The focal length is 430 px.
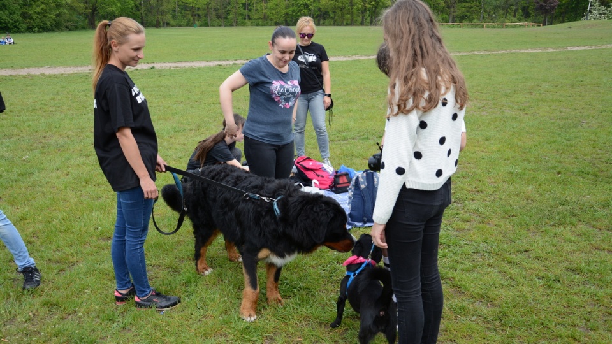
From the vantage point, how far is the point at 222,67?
18.8 metres

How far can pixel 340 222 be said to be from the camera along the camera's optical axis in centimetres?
322

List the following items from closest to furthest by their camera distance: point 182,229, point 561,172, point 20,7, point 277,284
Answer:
point 277,284, point 182,229, point 561,172, point 20,7

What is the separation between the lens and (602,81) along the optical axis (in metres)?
13.8

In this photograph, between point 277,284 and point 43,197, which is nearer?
point 277,284

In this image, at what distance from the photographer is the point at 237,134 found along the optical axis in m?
4.21

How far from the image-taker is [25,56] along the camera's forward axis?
74.8ft

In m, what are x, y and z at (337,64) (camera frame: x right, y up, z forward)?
(1.47, 5.04, 19.88)

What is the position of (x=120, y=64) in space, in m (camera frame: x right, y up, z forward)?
(-1.23, 0.71, 2.82)

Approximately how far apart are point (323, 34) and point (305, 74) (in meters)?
38.8

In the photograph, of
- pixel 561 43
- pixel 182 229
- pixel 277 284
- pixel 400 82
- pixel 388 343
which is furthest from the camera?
pixel 561 43

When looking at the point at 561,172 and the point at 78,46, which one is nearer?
the point at 561,172

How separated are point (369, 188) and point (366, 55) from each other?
67.6 ft

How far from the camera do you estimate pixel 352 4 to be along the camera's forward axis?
76250 mm

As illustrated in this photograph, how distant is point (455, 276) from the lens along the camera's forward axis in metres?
3.83

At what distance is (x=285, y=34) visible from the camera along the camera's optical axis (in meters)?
3.66

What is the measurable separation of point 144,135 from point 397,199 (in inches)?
71.3

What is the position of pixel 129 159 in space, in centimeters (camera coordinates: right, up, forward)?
(-116, 8, 279)

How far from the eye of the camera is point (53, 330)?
3.12 meters

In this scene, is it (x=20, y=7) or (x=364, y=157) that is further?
(x=20, y=7)

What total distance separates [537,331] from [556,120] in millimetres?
7769

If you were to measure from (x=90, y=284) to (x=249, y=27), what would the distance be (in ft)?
224

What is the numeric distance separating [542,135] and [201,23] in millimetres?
80019
